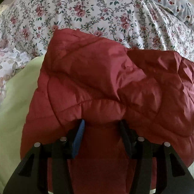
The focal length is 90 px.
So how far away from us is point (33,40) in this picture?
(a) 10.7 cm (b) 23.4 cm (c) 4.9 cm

b

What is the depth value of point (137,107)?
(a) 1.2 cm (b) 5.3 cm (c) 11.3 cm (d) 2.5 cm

c

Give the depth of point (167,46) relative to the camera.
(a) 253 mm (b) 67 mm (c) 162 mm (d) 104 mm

a

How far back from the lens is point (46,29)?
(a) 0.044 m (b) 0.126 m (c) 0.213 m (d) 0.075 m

c

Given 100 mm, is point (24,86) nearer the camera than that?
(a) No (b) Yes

a

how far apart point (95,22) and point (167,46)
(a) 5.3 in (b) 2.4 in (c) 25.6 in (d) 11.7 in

d

